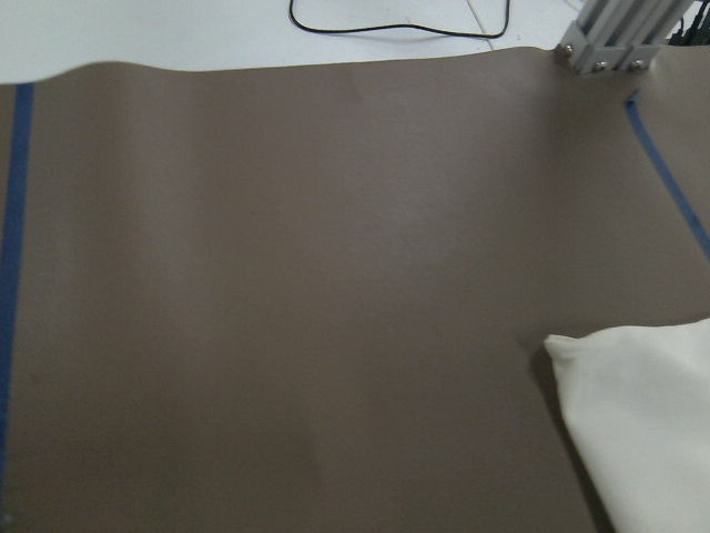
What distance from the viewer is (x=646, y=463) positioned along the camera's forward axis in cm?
28.0

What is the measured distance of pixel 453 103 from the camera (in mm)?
369

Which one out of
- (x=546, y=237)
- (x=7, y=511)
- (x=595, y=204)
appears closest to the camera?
(x=7, y=511)

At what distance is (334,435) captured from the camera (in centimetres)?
24.4

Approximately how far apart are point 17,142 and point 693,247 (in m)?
0.436

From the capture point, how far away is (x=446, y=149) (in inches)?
13.69

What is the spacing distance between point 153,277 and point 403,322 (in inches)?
5.14

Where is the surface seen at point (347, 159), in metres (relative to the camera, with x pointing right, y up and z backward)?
(-0.005, 0.069, -0.321)

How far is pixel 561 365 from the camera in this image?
0.967 ft

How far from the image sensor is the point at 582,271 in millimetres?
332

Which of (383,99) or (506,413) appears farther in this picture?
(383,99)

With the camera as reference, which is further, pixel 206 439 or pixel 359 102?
pixel 359 102

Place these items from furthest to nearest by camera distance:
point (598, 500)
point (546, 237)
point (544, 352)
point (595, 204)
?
point (595, 204) > point (546, 237) > point (544, 352) > point (598, 500)

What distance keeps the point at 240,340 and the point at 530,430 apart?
0.158m

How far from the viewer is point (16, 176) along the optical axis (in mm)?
260

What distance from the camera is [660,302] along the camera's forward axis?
1.112 feet

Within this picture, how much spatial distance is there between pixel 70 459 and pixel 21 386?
0.125 ft

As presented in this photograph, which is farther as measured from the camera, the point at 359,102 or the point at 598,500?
the point at 359,102

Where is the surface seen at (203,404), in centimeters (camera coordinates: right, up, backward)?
(-6.9, -6.1, -23.5)

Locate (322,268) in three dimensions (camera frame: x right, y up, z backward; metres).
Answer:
(-0.018, 0.001, -0.282)

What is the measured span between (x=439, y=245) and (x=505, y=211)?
0.194 ft

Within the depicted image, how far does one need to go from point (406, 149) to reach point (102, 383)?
0.733 ft

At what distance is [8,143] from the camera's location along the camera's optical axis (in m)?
0.266
